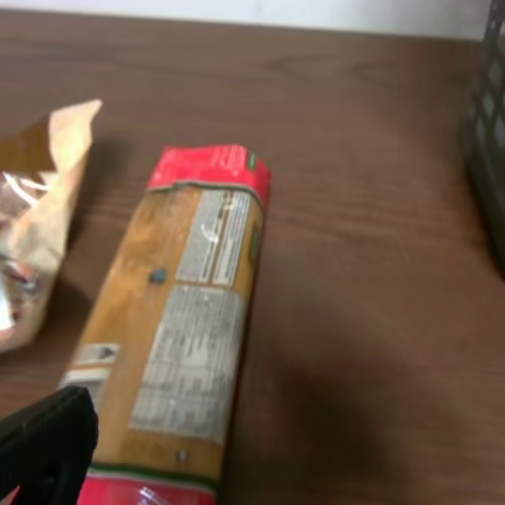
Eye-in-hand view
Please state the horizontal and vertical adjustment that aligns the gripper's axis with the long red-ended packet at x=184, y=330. It's 6.5 cm to the left and 6.8 cm down.
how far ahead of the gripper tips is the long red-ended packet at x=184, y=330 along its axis Roughly 12.3 cm ahead of the tips.
